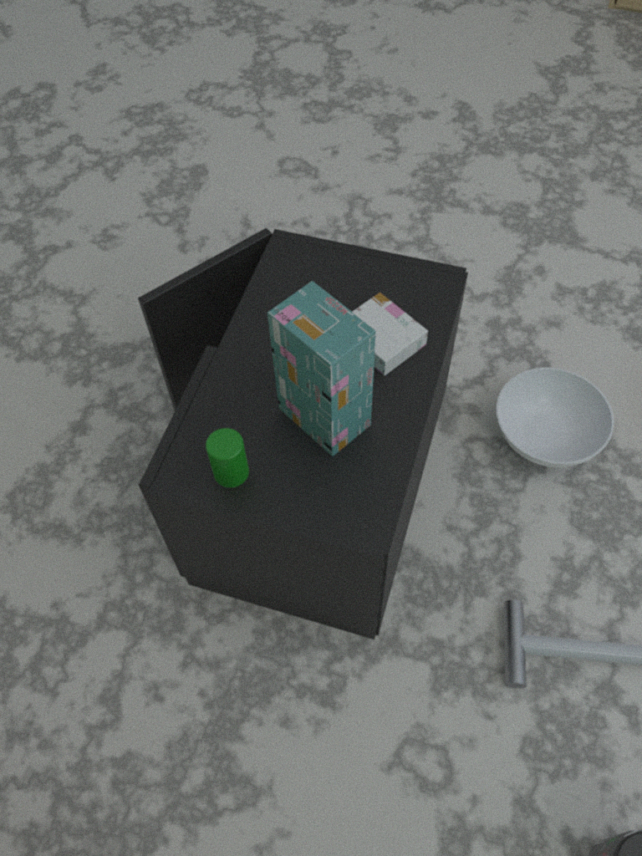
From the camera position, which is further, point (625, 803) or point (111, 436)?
point (111, 436)

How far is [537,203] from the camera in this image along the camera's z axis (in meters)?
1.492

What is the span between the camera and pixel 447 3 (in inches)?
73.64

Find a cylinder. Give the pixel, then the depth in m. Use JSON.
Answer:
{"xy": [227, 457], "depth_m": 0.812}

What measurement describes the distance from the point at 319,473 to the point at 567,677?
44.6 centimetres

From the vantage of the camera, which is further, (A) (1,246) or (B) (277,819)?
(A) (1,246)

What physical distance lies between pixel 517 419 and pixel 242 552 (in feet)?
1.717

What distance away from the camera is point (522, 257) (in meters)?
1.418

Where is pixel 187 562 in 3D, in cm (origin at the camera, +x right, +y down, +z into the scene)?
(-17.4, 17.5, 101.4)

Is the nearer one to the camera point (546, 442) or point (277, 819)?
point (277, 819)

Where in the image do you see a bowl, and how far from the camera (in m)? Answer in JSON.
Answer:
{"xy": [554, 417], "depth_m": 1.225}

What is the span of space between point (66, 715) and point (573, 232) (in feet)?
3.844

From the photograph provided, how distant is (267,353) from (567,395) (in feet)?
1.709

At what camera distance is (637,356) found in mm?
1291

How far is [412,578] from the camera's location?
109.1cm

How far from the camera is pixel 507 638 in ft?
3.351

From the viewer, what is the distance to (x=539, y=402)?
4.040 feet

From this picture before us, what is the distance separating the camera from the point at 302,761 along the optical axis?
3.171 ft

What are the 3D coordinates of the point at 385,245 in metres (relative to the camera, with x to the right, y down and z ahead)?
(0.120, -0.338, 1.442)
